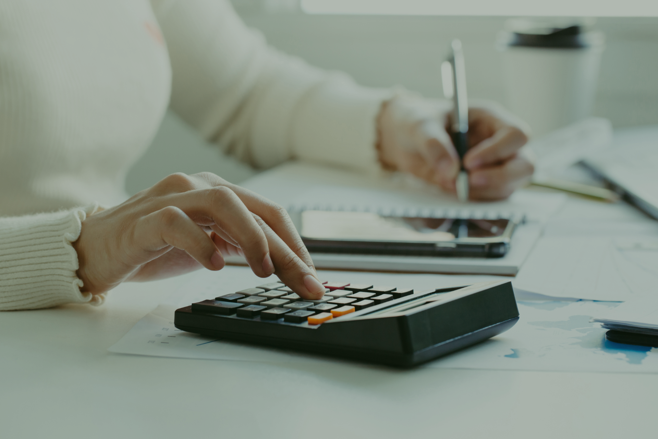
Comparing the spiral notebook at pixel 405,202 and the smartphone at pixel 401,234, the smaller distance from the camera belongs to the smartphone.
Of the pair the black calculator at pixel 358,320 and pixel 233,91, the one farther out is pixel 233,91.
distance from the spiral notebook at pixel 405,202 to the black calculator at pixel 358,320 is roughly 29.7 cm
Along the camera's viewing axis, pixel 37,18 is 67.1 cm out.
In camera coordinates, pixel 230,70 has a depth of 92.5 cm.
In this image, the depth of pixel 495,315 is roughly 49.2 cm.
